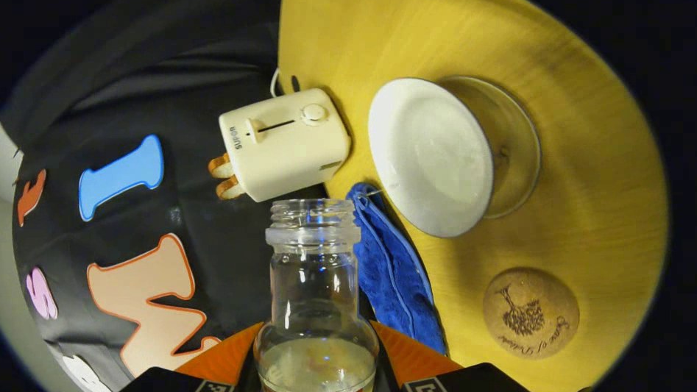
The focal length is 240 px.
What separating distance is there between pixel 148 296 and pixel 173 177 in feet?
0.91

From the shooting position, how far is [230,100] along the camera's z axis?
0.47m

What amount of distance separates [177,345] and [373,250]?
41.7 cm

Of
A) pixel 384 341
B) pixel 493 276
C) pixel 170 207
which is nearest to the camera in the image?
pixel 384 341

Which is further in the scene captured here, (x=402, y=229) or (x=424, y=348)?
(x=402, y=229)

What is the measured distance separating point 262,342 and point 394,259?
22.8cm

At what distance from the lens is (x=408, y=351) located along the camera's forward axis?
0.276ft

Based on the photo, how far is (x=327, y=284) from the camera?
0.275ft

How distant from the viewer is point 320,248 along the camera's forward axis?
0.282 feet

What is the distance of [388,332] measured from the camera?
0.11 metres

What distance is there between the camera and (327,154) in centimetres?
29.5

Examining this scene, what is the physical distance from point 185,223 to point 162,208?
6.8cm

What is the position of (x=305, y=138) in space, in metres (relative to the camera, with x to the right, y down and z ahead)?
(-0.050, -0.080, 0.276)

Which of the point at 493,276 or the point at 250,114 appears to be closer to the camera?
the point at 493,276

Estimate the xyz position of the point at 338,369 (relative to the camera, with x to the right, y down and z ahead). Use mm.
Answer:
(-1, 74, 66)

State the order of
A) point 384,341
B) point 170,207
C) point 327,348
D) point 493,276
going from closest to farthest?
point 327,348 → point 384,341 → point 493,276 → point 170,207

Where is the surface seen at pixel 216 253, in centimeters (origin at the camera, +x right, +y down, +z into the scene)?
(-23.6, 11.3, 36.3)

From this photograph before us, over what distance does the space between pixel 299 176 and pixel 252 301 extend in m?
0.27

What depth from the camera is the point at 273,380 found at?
6.2 centimetres

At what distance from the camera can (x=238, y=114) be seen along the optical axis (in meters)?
0.25

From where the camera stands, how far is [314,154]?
0.937ft

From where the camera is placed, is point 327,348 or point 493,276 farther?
point 493,276

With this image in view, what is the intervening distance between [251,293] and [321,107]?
36.2cm
